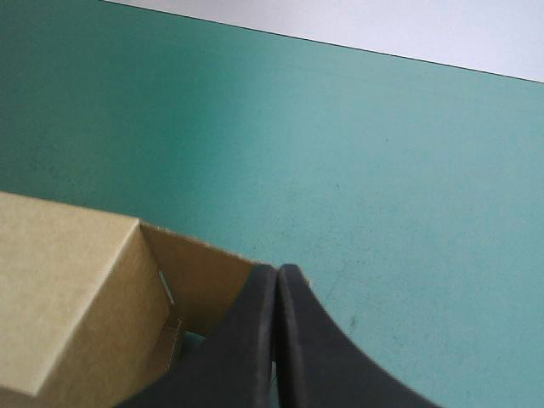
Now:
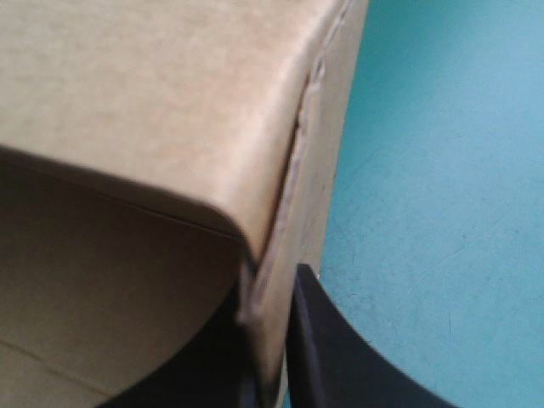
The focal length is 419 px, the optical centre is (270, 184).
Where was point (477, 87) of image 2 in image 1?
[248, 140]
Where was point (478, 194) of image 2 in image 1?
[260, 217]
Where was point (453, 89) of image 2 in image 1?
[234, 147]
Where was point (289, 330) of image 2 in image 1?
on the gripper
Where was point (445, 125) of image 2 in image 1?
[233, 175]
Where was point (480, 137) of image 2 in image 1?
[256, 177]
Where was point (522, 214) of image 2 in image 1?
[286, 221]
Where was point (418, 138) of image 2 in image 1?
[219, 190]
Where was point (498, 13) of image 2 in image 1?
[252, 75]
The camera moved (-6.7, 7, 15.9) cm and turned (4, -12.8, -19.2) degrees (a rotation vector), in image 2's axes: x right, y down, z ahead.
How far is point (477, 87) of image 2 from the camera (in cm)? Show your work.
In image 1: (248, 140)
Lens distortion: small
Without the rotation = (248, 140) rotated by (-4, 12.8, 19.2) degrees = (352, 179)
Disparity in x = 352 − 477 = -125 px
Pixels from centre = 352 − 270 = 82 px
Depth = (focal length × move right − pixels from centre × move ahead) ÷ disparity = (419 × (-6.7) − 82 × 15.9) ÷ (-125) = (-2807.3 − 1303.8) ÷ (-125) = -4111.1 ÷ (-125) = 32.9 cm
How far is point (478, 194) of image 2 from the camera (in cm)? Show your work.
In image 1: (260, 217)
Lens distortion: small
Without the rotation = (260, 217) rotated by (-4, 12.8, 19.2) degrees = (338, 258)
Disparity in x = 338 − 478 = -140 px
Pixels from centre = 338 − 270 = 68 px
Depth = (focal length × move right − pixels from centre × move ahead) ÷ disparity = (419 × (-6.7) − 68 × 15.9) ÷ (-140) = (-2807.3 − 1081.2) ÷ (-140) = -3888.5 ÷ (-140) = 27.8 cm
